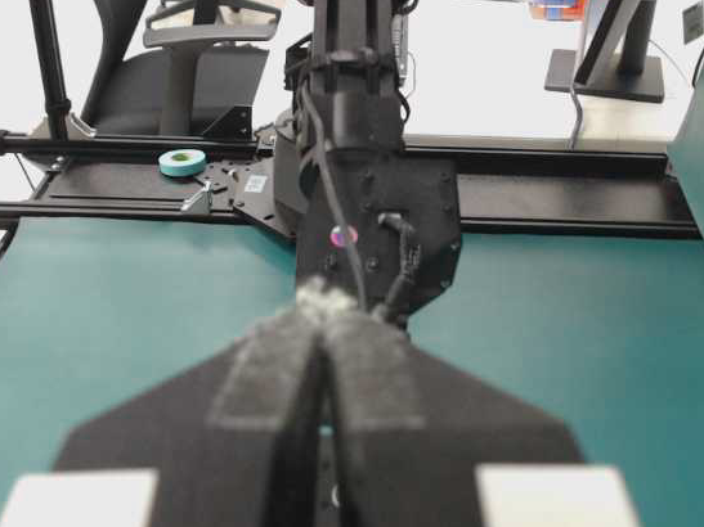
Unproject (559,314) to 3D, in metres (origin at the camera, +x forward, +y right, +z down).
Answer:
(0.477, 0.118, 0.029)

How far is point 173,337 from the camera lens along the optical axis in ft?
1.440

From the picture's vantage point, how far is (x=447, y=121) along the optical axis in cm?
68.6

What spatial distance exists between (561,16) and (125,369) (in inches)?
28.35

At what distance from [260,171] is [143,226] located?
0.288 ft

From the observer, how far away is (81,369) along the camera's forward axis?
1.348ft

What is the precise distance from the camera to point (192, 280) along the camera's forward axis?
0.491 meters

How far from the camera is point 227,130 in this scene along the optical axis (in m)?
0.624

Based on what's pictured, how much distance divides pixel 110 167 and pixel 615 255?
0.361 m

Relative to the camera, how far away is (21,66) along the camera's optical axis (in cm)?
75.7

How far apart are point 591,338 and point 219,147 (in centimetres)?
29.9

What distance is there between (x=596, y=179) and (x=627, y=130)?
0.258ft

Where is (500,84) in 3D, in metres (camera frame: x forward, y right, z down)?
(0.772, 0.135, -0.164)

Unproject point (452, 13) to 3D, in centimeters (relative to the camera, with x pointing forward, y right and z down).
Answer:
(100.6, 11.9, -29.7)

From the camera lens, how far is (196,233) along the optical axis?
0.543 metres

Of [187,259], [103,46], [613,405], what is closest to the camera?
[613,405]

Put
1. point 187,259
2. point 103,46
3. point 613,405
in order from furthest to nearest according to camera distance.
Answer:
point 103,46, point 187,259, point 613,405

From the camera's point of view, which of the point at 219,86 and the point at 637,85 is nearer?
the point at 637,85

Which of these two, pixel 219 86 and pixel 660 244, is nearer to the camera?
pixel 660 244

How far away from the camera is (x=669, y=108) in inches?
27.98

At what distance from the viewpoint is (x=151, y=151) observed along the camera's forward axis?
621 mm

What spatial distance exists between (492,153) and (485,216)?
0.245 feet

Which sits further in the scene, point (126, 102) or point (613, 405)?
point (126, 102)
